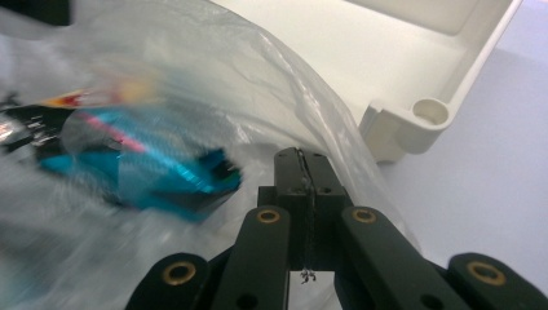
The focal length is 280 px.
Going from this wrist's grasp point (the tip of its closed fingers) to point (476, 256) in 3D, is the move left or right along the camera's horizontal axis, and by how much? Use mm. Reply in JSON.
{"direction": "right", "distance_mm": 34}

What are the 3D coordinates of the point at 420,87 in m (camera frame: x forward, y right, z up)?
(0.237, 0.125, 0.057)

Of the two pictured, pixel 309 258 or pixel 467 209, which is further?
pixel 467 209

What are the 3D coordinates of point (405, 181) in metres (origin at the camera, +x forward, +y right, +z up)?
(0.198, 0.093, -0.019)

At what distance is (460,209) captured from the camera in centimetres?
18.6

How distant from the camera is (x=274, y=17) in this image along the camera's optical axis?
0.293m

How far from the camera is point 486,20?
0.241 metres

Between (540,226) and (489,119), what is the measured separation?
83 mm

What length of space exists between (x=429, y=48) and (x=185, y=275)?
285 millimetres

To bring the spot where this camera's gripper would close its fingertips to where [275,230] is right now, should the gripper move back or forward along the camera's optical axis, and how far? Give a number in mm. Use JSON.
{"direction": "back", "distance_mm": 46}

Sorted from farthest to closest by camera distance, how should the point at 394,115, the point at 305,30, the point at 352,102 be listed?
the point at 305,30
the point at 352,102
the point at 394,115

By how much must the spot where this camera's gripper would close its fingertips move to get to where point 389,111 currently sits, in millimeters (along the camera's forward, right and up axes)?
(18, 45, 26)

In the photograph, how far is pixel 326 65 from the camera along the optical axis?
25.7 centimetres

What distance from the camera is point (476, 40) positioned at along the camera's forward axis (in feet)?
0.807

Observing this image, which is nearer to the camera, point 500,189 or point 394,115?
point 394,115

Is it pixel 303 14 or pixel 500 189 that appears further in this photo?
pixel 303 14

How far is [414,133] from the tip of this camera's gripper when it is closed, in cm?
6.3

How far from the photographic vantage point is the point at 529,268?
0.547ft

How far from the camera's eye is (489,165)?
198 mm

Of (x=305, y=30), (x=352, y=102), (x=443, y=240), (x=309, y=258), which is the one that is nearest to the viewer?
(x=309, y=258)

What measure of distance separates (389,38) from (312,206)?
0.818ft

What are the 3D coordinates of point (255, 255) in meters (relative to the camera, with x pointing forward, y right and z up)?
(0.059, -0.004, -0.021)

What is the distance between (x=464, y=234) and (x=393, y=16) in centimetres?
21.7

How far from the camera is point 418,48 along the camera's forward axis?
0.846 ft

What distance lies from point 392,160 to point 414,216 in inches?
1.62

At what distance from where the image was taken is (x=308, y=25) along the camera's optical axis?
284mm

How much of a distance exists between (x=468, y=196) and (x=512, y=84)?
0.116 m
